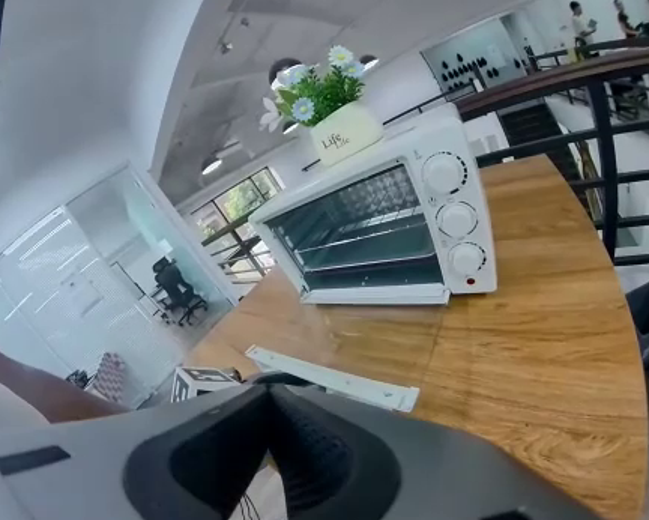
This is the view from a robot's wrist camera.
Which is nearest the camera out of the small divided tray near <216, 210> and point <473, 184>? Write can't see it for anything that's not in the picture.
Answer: can't see it
Given the oven near <382, 230> and point <125, 149>, return the one farther from the camera. Write can't see it for anything that's not in the picture.
Answer: point <125, 149>
Along the viewing direction, how far away is point <128, 197>?
Answer: 230.7 centimetres
what depth is point <245, 307> at
Answer: 79.4 centimetres
